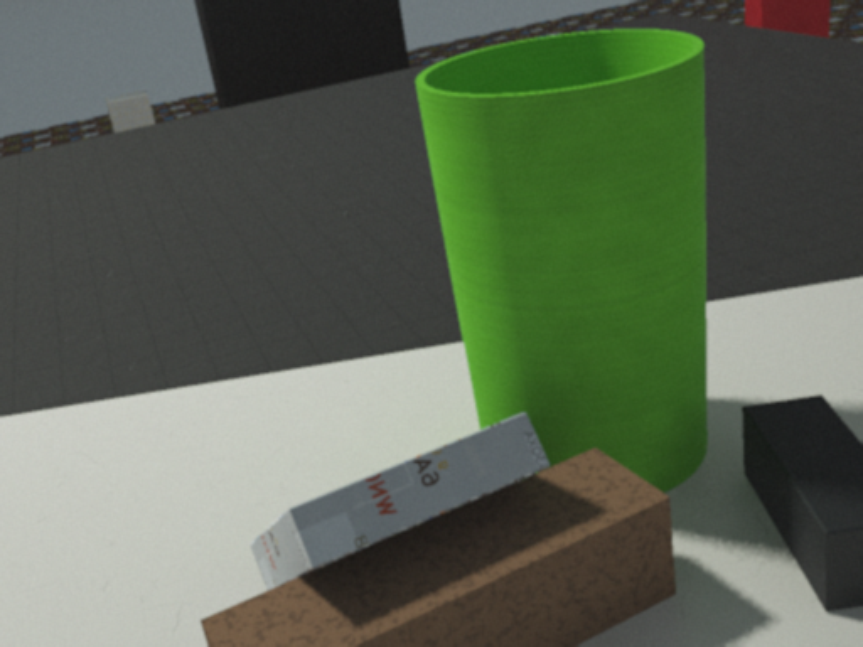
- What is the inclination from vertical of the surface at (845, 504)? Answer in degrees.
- 90 deg.
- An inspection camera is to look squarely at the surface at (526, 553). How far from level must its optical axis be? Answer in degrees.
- 89 deg.
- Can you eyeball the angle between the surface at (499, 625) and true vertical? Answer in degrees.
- 0 deg.
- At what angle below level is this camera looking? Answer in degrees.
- 24 deg.
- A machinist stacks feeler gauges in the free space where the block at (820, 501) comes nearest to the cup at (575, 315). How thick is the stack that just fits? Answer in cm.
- 1.6 cm.
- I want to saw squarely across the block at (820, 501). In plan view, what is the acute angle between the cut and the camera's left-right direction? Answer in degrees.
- 1 deg.
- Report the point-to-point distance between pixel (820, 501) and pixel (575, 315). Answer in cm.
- 9.3 cm.
